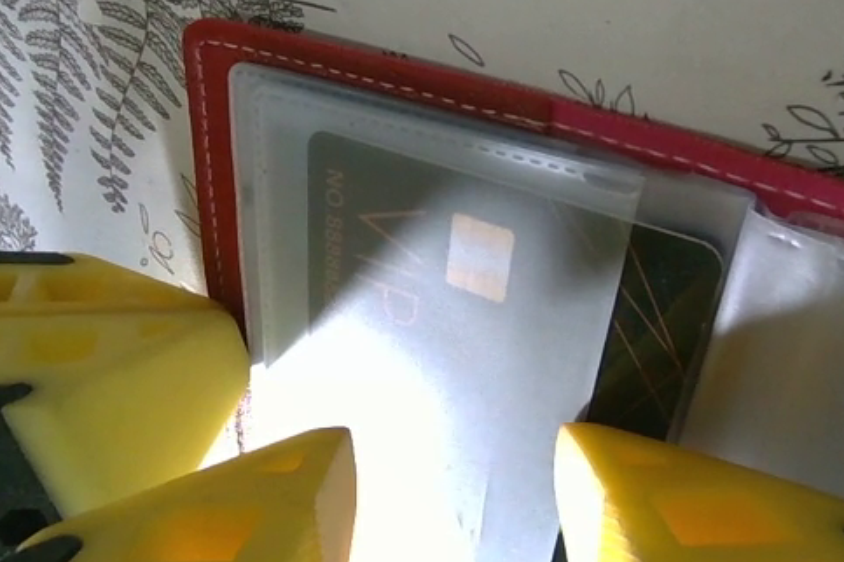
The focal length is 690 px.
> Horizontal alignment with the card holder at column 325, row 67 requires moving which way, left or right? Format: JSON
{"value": "left"}
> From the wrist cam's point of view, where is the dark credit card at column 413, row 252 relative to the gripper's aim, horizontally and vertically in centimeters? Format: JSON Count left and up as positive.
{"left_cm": 0.7, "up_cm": 2.3}
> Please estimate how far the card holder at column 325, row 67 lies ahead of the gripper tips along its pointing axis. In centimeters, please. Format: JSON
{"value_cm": 2.7}
